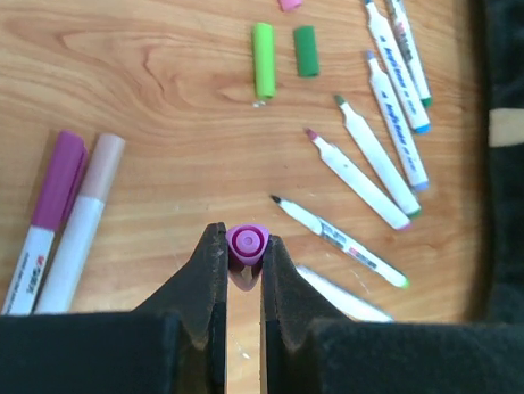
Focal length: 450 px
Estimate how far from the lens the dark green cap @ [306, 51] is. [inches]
Roughly 10.8 inches from the viewpoint.
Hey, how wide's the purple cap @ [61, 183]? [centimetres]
Close to 1.4 centimetres.
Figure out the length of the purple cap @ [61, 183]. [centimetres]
My estimate is 4.1 centimetres.
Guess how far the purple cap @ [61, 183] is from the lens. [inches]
Roughly 7.3 inches from the viewpoint.
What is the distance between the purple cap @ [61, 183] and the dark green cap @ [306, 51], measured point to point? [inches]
My estimate is 6.6 inches.
